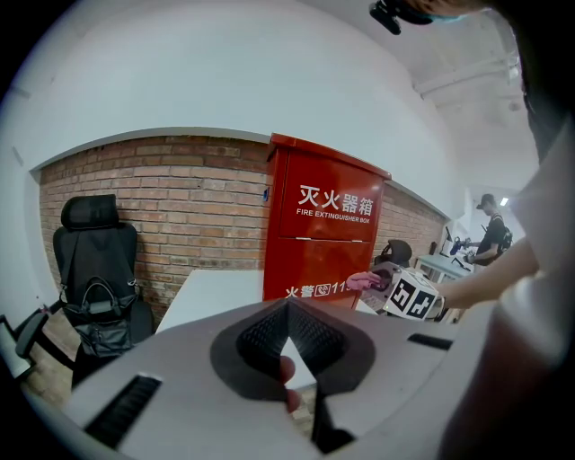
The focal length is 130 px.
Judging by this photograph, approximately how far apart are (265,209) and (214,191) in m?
0.444

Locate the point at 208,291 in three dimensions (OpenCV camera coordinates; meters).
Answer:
(-0.333, 0.266, 0.515)

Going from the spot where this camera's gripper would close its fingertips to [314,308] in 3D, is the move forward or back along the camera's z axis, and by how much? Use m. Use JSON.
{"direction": "back", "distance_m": 0.021}

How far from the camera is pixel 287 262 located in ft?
1.027

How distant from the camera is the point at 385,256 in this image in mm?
848

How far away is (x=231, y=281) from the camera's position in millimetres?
619

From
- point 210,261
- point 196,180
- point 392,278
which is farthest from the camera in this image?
point 210,261

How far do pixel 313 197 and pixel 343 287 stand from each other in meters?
0.283

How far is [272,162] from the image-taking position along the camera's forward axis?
0.302 m

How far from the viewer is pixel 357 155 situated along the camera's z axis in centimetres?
66.3

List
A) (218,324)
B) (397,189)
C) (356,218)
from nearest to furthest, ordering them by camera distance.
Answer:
(218,324) → (356,218) → (397,189)

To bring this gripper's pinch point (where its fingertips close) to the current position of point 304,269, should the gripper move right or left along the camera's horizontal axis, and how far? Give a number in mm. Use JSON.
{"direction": "right", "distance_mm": 38}

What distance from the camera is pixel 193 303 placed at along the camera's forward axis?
42.6cm

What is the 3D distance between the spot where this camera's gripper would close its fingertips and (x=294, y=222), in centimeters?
20.3

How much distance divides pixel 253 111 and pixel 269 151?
0.379m

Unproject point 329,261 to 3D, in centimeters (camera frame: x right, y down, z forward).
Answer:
(11.5, 8.3, 34.3)

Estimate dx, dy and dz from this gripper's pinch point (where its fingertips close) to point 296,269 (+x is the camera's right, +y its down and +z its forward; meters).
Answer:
(0.019, 0.041, 0.212)

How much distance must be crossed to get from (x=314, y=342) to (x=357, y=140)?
911mm

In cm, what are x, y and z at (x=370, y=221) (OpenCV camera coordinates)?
(24.4, -2.5, 35.3)

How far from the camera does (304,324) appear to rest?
86mm

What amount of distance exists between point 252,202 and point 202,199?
10.07 inches

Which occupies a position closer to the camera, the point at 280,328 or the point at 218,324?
the point at 218,324

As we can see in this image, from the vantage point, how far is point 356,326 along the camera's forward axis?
61 mm

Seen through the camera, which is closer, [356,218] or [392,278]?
[392,278]

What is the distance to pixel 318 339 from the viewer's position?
71 mm

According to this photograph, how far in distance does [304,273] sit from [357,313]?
0.846ft

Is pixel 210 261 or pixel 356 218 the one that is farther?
pixel 210 261
